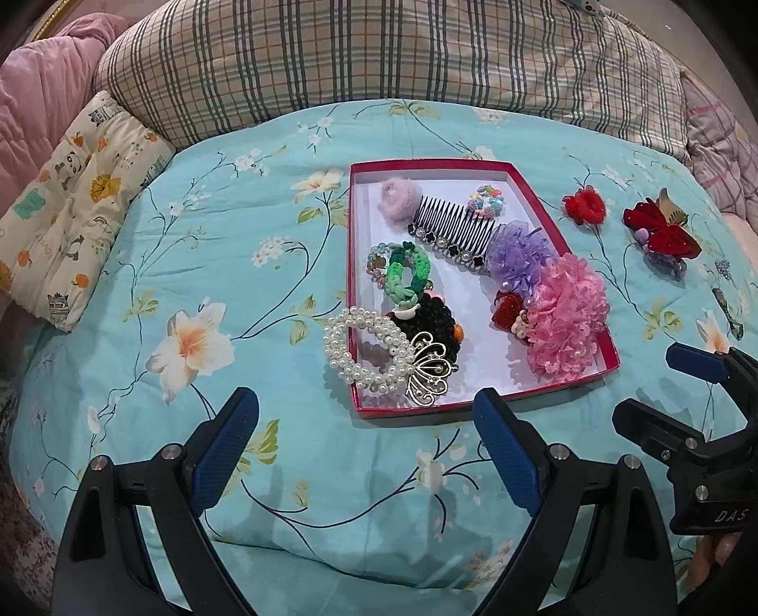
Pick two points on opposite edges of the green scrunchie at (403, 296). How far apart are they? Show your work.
Physical size ≈ 3.3 cm
Edges: (386, 272), (428, 279)
Apparent size = √((428 - 386)² + (279 - 272)²) = 43 px
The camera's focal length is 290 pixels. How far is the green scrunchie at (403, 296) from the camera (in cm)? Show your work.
Depth = focal length · physical size / apparent size = 290 · 3.3 / 43 = 22.3 cm
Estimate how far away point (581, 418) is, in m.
0.165
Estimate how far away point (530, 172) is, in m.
0.324
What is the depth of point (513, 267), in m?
0.210
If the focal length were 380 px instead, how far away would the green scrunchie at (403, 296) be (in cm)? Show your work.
Depth = focal length · physical size / apparent size = 380 · 3.3 / 43 = 29.2 cm
